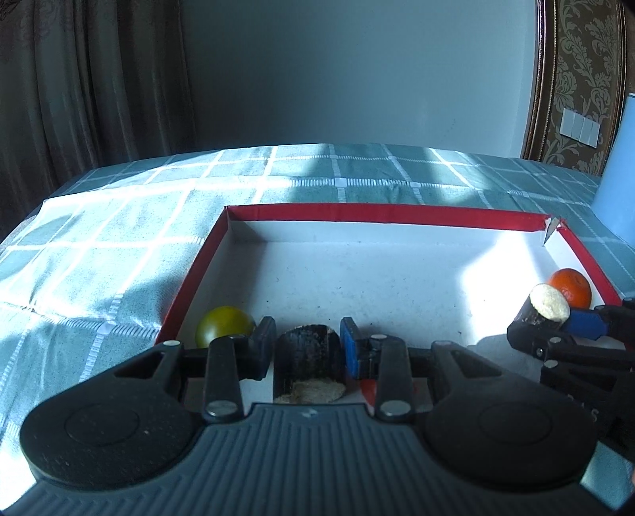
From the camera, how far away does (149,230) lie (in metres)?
0.27

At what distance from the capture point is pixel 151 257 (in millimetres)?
235

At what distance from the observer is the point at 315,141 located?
1003mm

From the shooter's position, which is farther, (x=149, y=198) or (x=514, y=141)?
(x=514, y=141)

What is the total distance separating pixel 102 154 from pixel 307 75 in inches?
27.71

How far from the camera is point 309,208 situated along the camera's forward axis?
23.5cm

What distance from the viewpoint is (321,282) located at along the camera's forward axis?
0.21m

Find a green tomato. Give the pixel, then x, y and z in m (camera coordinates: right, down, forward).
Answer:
(224, 326), at (-0.042, 0.037, 0.142)

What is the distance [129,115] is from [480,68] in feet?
3.60

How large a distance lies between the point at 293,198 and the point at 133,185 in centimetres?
24.1

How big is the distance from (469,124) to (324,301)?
921 mm

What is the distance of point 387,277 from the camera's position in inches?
8.29

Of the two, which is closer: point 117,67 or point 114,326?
point 114,326

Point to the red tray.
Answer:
(381,212)

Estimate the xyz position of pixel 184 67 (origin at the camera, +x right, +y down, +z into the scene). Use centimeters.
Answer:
(-47.8, -70.8, 90.3)

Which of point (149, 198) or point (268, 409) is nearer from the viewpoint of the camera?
point (268, 409)

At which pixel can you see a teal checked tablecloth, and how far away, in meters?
(119, 246), 0.249 meters

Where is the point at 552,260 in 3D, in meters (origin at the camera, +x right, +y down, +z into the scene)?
(0.237, 0.009, 0.216)

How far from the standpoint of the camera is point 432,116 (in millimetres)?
836

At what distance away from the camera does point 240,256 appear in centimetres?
23.3
